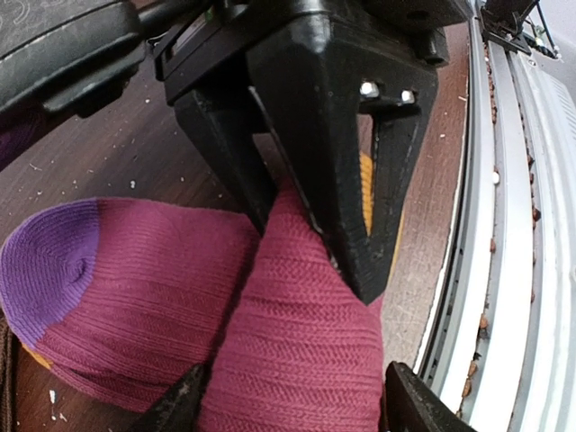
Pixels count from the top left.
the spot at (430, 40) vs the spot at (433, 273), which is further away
the spot at (433, 273)
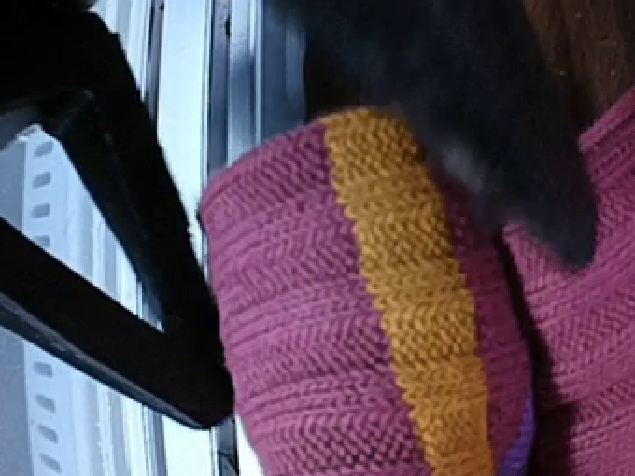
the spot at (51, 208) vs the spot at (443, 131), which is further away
the spot at (51, 208)
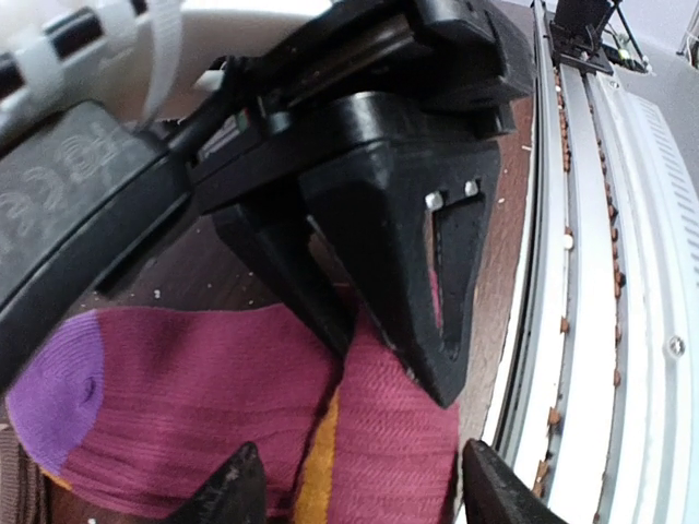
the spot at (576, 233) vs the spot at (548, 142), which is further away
the spot at (548, 142)
